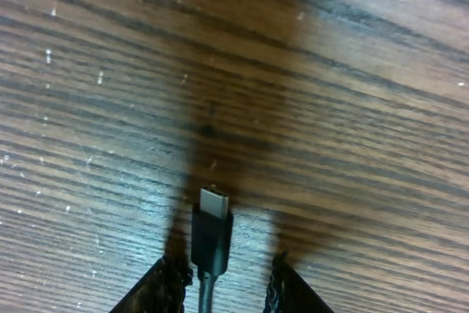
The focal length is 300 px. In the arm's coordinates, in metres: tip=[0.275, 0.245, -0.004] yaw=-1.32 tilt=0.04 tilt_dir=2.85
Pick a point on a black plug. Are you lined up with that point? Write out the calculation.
Black plug: pixel (211, 216)
Where the gripper would land: (228, 271)
Offset right in the picture ≈ -0.005 m
Offset up in the picture ≈ 0.022 m
Picture right, in the arm's axes = (cos(yaw), sin(yaw)) = (cos(-1.32), sin(-1.32)) = (0.248, -0.969)
Picture up, in the arm's axes = (-sin(yaw), cos(yaw)) = (0.969, 0.248)
Move = offset right * picture right + offset up * picture up = -0.005 * (0.248, -0.969) + 0.022 * (0.969, 0.248) = (0.020, 0.010) m
Target = tip + move = (0.275, 0.245) + (0.020, 0.010) = (0.295, 0.255) m
Length of the move = sqrt(0.020^2 + 0.010^2) = 0.022 m
Lined up (within 0.02 m)? 0.022 >= 0.02, so no
